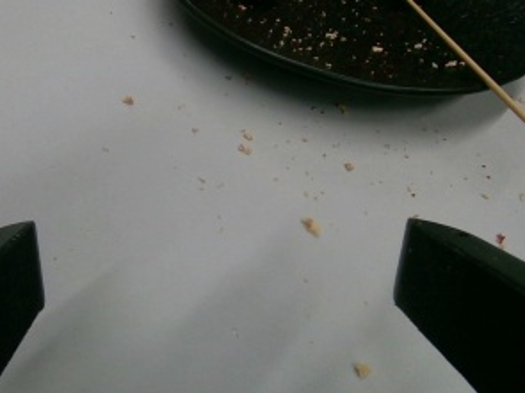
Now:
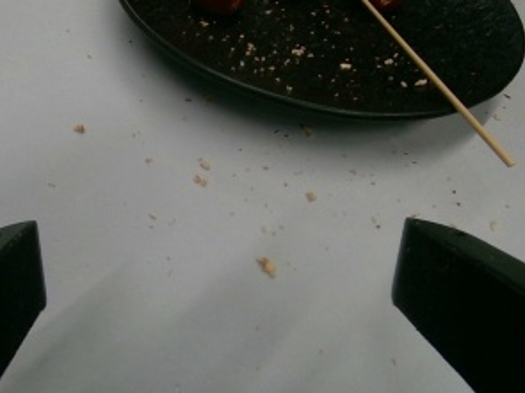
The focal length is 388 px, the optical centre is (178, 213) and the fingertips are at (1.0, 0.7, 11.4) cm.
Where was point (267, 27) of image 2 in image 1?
[301, 13]
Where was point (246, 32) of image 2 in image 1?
[282, 17]
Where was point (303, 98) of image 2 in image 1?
[341, 72]
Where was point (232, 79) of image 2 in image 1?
[275, 54]
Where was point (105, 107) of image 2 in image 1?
[151, 82]
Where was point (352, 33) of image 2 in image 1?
[381, 20]
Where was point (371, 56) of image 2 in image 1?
[400, 41]
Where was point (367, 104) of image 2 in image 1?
[402, 80]
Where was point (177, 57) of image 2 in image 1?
[220, 33]
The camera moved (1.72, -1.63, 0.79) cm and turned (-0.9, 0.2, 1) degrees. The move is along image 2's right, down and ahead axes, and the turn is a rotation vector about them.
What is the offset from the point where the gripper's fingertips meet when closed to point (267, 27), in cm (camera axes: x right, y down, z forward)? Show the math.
In image 1: (301, 13)
Lens distortion: small
With the camera's turn undone = (301, 13) rotated by (0.9, -0.2, -1) degrees = (297, 3)
Parallax in x = 297 − 267 = 30 px
Pixels from centre = 297 − 178 = 119 px
Depth = (focal length × move right − pixels from centre × move ahead) / parallax = (388 × 1.72 − 119 × 0.79) / 30 = (667.36 − 94.01) / 30 = 573.35 / 30 = 19.1 cm
Right of the camera = (x − centre x) × depth / focal length = (267 − 178) × 19.1 / 388 = 4.4 cm
Down from the camera = (y − centre y) × depth / focal length = (27 − 213) × 19.1 / 388 = -9.2 cm
From the fingertips = (right, down, depth) − fingertips = (4.4, -9.2, 19.1) − (1.0, 0.7, 11.4) = (3.4, -9.9, 7.7) cm
Is that point where the fingertips would close? no
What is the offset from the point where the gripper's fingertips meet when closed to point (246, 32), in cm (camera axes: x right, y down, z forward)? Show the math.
In image 1: (282, 17)
Lens distortion: small
With the camera's turn undone = (282, 17) rotated by (0.9, -0.2, -1) degrees = (278, 8)
Parallax in x = 278 − 246 = 32 px
Pixels from centre = 278 − 178 = 100 px
Depth = (focal length × move right − pixels from centre × move ahead) / parallax = (388 × 1.72 − 100 × 0.79) / 32 = (667.36 − 79) / 32 = 588.36 / 32 = 18.4 cm
Right of the camera = (x − centre x) × depth / focal length = (246 − 178) × 18.4 / 388 = 3.2 cm
Down from the camera = (y − centre y) × depth / focal length = (32 − 213) × 18.4 / 388 = -8.6 cm
From the fingertips = (right, down, depth) − fingertips = (3.2, -8.6, 18.4) − (1.0, 0.7, 11.4) = (2.2, -9.3, 7.0) cm
Is that point where the fingertips would close? no
